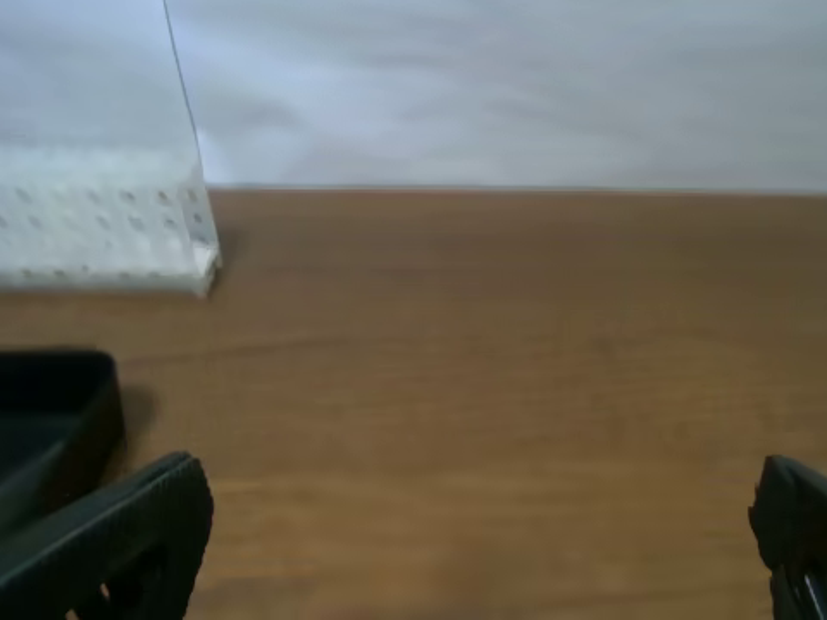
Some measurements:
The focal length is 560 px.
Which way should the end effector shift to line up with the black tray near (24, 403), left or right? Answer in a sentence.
To reach the black tray near (24, 403), the hand has to go left.
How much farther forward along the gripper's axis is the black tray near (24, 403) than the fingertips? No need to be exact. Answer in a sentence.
Along the tool axis, the black tray near (24, 403) sits beyond the tool tip by 6in.
